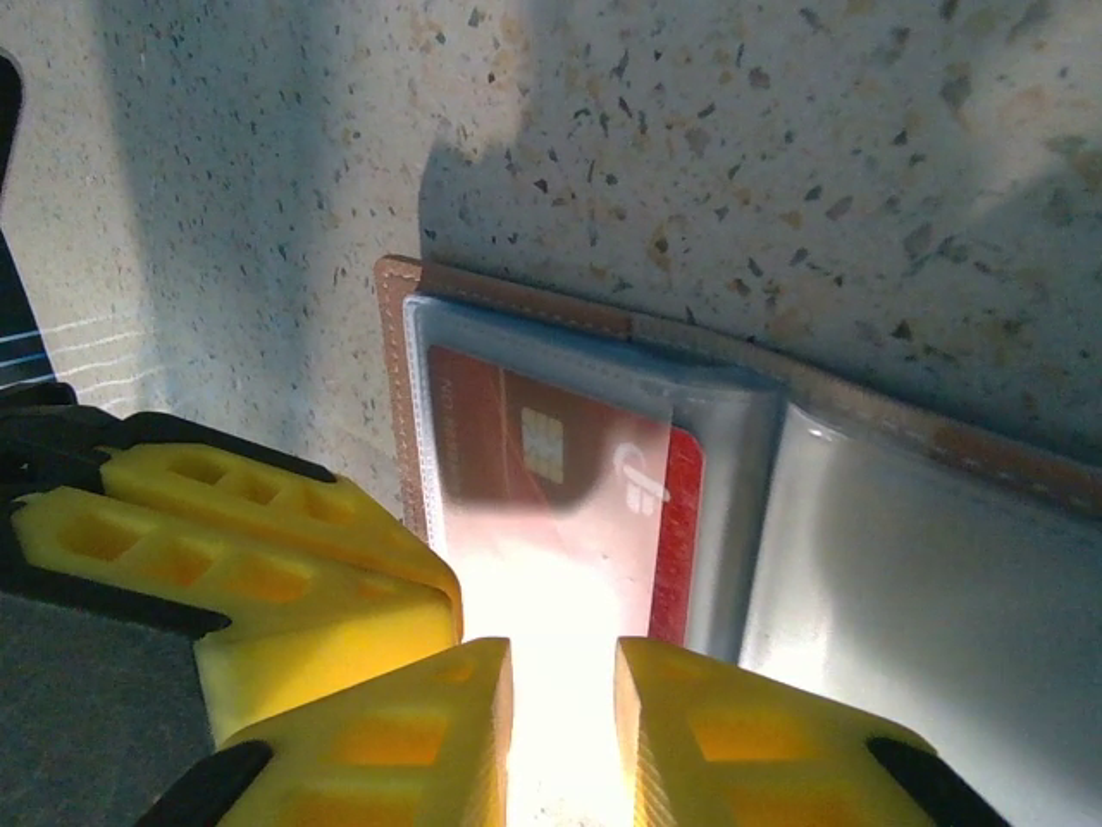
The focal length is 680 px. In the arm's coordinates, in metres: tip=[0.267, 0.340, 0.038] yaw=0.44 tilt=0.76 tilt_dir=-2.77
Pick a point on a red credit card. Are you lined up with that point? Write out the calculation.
Red credit card: at (560, 481)
Going straight down, the gripper lands at: (630, 617)
Gap right in the picture ≈ -0.013 m
Gap up in the picture ≈ 0.019 m
Picture right, in the arm's axes = (cos(yaw), sin(yaw)) = (cos(0.44), sin(0.44)) = (0.905, 0.426)
Picture up, in the arm's axes = (-sin(yaw), cos(yaw)) = (-0.426, 0.905)
Move = gap right * picture right + gap up * picture up = -0.013 * (0.905, 0.426) + 0.019 * (-0.426, 0.905) = (-0.020, 0.012) m
New position = tip + move = (0.267, 0.340) + (-0.020, 0.012) = (0.247, 0.352) m
Distance to move = sqrt((-0.020)^2 + 0.012^2) = 0.023 m
Lined up (within 0.02 m)? 0.023 >= 0.02, so no
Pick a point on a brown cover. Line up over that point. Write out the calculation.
Brown cover: at (1035, 472)
Going straight down, the gripper lands at: (630, 617)
Gap right in the picture ≈ 0.043 m
Gap up in the picture ≈ 0.036 m
Picture right, in the arm's axes = (cos(yaw), sin(yaw)) = (cos(0.44), sin(0.44)) = (0.905, 0.426)
Picture up, in the arm's axes = (-sin(yaw), cos(yaw)) = (-0.426, 0.905)
Move = gap right * picture right + gap up * picture up = 0.043 * (0.905, 0.426) + 0.036 * (-0.426, 0.905) = (0.024, 0.051) m
New position = tip + move = (0.267, 0.340) + (0.024, 0.051) = (0.291, 0.391) m
Distance to move = sqrt(0.024^2 + 0.051^2) = 0.056 m
Lined up to begin with (within 0.02 m)? 0.056 >= 0.02, so no
